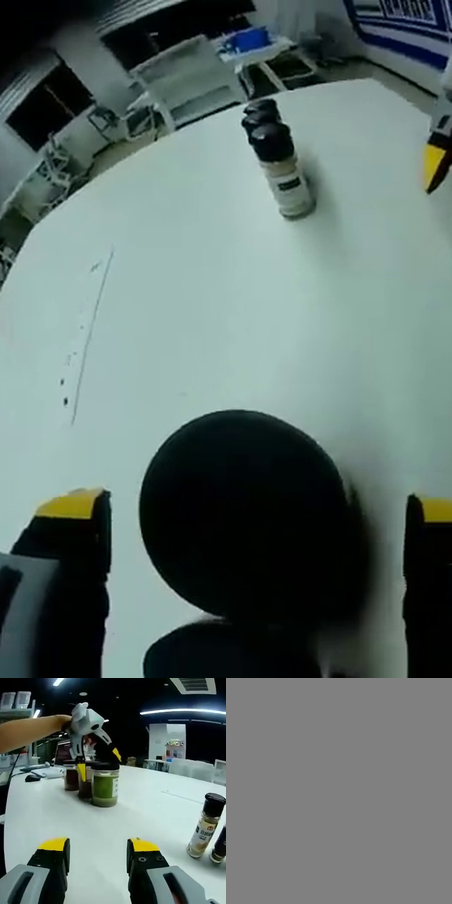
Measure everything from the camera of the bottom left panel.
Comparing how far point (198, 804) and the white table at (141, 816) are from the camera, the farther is point (198, 804).
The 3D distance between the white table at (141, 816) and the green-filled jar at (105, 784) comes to 5 inches.
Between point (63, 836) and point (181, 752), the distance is 164 inches.
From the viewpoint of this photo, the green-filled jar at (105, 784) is 13 inches away.
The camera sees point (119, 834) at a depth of 9 inches.
